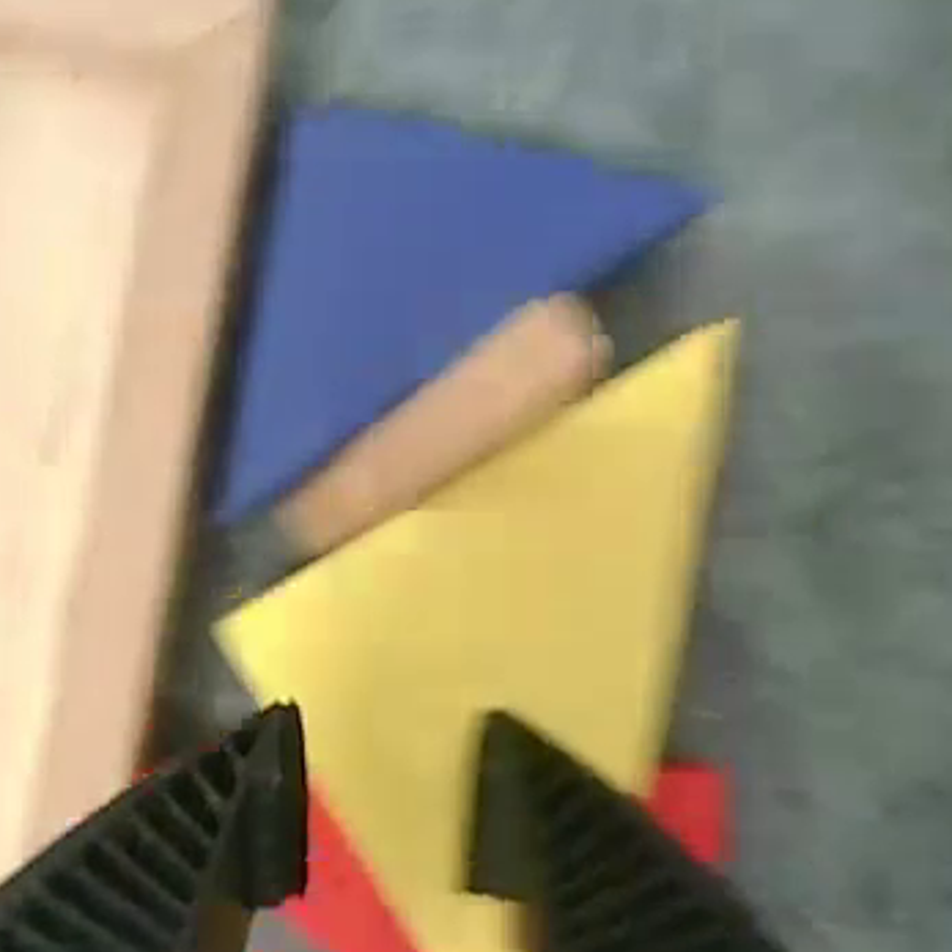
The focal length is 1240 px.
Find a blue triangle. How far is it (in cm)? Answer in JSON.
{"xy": [412, 231], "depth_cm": 14.8}
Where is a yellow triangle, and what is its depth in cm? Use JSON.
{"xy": [533, 588], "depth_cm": 15.0}
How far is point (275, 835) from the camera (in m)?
0.117
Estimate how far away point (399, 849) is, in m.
0.151
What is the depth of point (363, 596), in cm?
15.0
